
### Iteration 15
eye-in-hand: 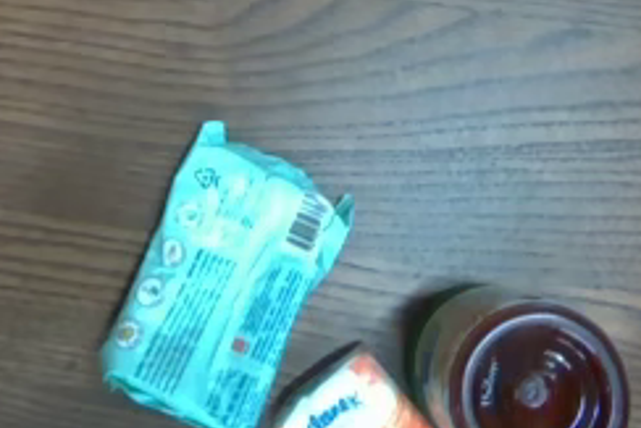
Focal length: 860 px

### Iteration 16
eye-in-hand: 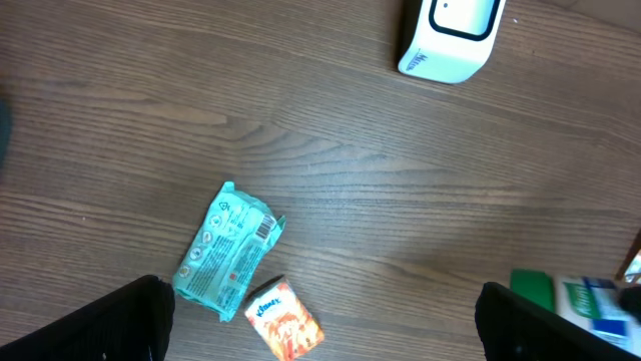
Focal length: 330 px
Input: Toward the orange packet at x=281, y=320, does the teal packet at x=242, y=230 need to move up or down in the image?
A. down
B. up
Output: A
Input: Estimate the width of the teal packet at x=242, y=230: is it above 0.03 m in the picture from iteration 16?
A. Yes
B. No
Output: A
